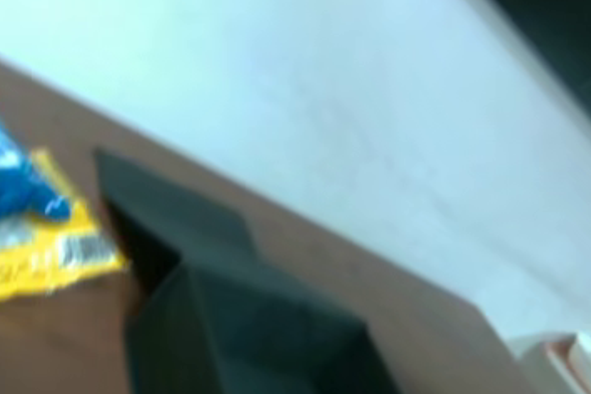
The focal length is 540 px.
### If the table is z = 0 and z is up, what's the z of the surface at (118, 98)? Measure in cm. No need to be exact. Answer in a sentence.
Its height is 2 centimeters.

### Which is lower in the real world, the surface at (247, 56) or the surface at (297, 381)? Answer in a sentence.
The surface at (297, 381) is lower.

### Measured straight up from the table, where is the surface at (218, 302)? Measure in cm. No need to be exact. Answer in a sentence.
It's 6 centimeters up.

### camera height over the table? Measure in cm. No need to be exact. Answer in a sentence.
It's 26 centimeters up.

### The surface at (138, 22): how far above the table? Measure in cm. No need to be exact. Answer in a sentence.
Its height is 10 centimeters.

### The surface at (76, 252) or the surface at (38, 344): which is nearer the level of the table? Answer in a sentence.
It's the surface at (38, 344).

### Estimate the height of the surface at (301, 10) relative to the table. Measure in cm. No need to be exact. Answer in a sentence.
Its height is 22 centimeters.

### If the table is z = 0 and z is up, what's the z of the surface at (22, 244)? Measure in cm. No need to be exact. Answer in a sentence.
It's 4 centimeters up.

